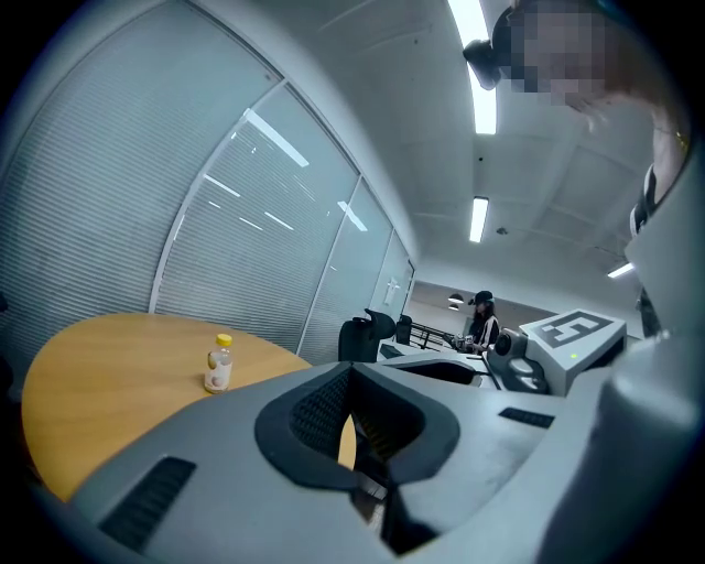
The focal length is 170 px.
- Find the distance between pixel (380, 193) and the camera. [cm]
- approximately 199cm
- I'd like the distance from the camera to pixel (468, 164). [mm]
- approximately 1903mm
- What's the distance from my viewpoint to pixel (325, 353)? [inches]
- approximately 70in
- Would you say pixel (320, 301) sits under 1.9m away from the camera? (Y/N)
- Y
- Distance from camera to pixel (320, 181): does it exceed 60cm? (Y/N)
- Y
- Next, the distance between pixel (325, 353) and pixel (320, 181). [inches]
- approximately 67in
